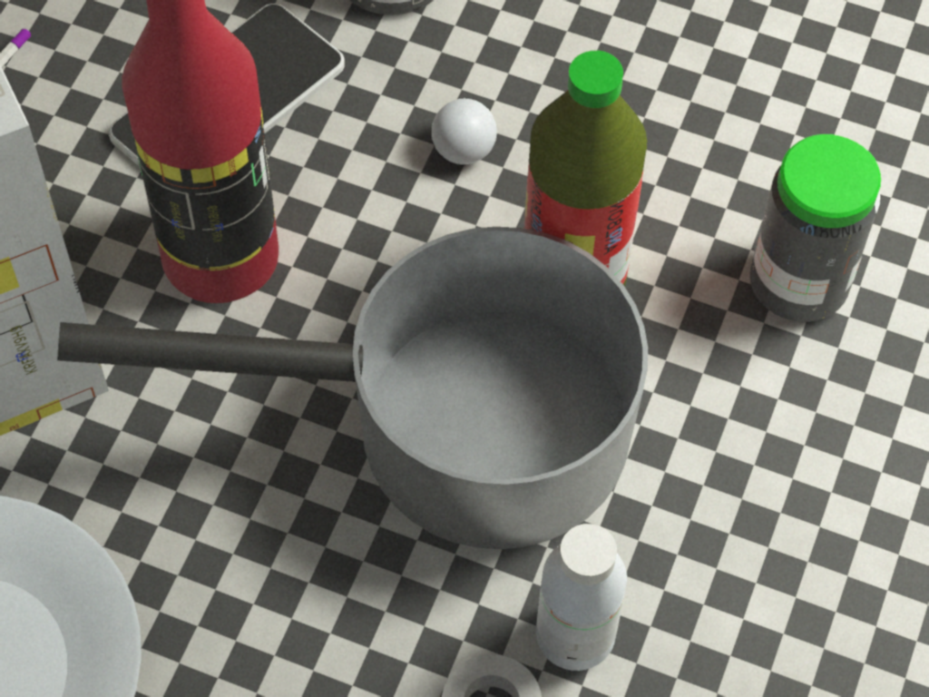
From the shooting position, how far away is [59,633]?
3.858ft

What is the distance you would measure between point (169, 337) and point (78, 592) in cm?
16.2

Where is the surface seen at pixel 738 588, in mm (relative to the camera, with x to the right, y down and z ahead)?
(162, 142, 1198)

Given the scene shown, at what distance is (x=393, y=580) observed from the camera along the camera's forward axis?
119.9 cm

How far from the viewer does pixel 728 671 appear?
3.848 ft

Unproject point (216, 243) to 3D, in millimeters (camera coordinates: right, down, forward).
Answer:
(-150, -64, 1230)

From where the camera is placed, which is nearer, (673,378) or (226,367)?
(226,367)

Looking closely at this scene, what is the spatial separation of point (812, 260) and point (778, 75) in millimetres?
212

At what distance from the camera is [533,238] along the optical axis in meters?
1.209

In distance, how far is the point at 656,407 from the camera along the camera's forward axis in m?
1.257

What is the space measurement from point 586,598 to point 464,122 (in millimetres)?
362

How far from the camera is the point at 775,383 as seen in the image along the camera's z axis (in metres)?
1.266

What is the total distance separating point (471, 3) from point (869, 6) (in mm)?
278

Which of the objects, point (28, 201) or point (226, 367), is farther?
point (226, 367)

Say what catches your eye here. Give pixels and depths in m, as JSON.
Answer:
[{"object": "bottle", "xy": [588, 164], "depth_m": 1.149}, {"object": "ball", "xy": [464, 131], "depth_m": 1.311}]

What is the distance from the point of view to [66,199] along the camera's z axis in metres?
1.328

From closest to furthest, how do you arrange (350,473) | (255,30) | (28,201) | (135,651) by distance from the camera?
(28,201), (135,651), (350,473), (255,30)

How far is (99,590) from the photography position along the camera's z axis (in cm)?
117.5
